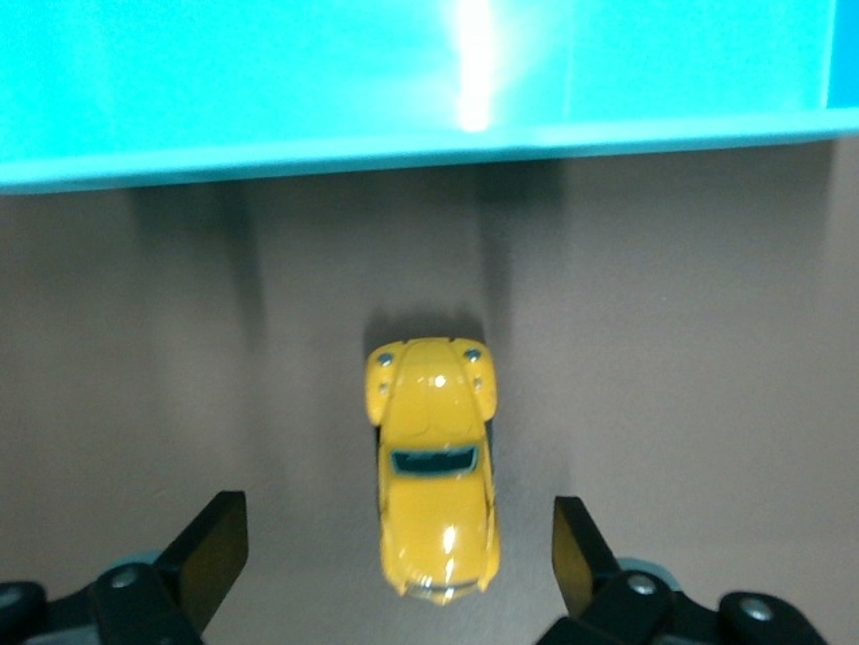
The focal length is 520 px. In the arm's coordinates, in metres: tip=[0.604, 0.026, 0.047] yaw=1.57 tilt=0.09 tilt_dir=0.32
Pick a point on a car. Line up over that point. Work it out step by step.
Car: at (432, 464)
Spot straight below the gripper: (401, 516)
Gap right in the image ≈ 0.011 m
Gap up in the image ≈ 0.016 m
Image right, in the arm's axes = (cos(yaw), sin(yaw)) = (cos(1.57), sin(1.57)) = (0.001, 1.000)
Image up, in the arm's axes = (-sin(yaw), cos(yaw)) = (-1.000, 0.001)
Move = gap right · image right + gap up · image up = 0.011 · (0.001, 1.000) + 0.016 · (-1.000, 0.001) = (-0.016, 0.011) m
Goal = tip + move = (0.604, 0.026) + (-0.016, 0.011) = (0.588, 0.037) m
Length of the move = √((-0.016)² + 0.011²) = 0.019 m
Lined up before moving (within 0.02 m)? 0.019 < 0.02, so yes
